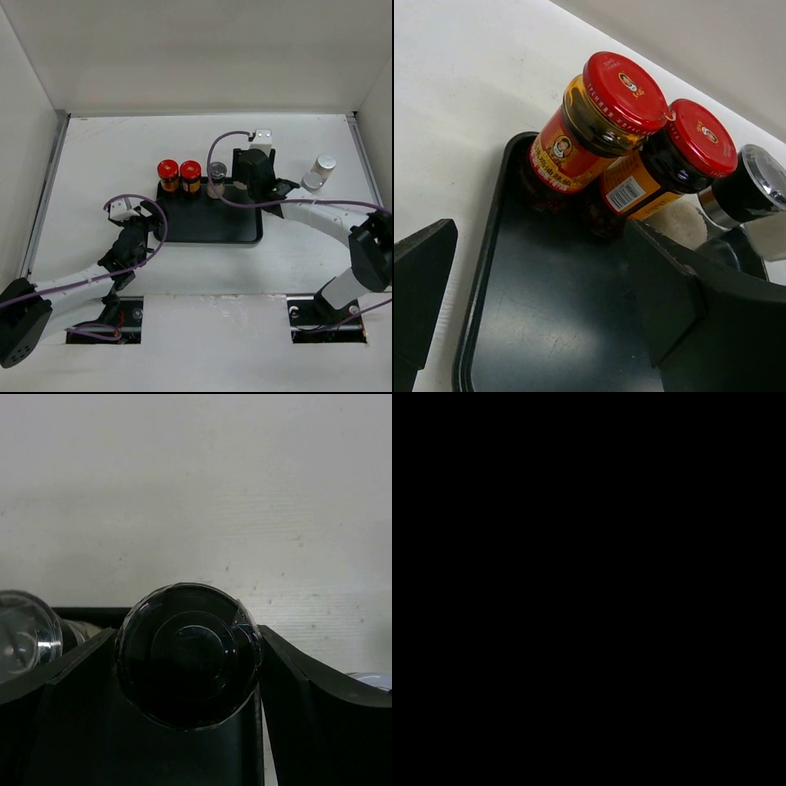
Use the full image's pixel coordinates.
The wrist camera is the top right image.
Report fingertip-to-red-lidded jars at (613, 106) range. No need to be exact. 0.09m
